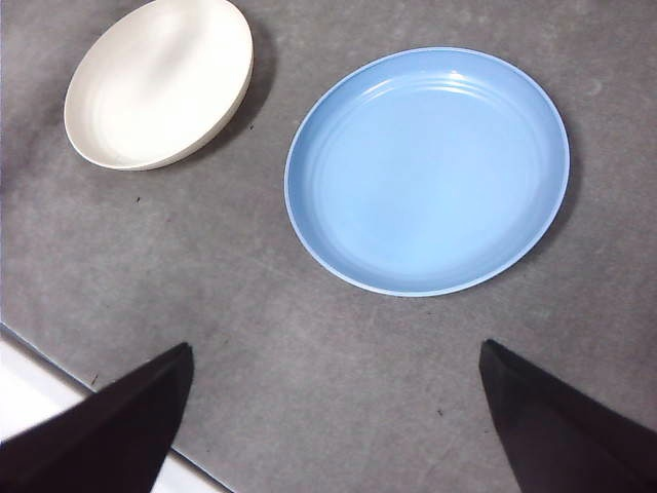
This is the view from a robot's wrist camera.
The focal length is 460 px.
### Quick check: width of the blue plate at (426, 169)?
0.198 metres

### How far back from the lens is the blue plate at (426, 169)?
0.351 metres

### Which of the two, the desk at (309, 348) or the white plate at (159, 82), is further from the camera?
the white plate

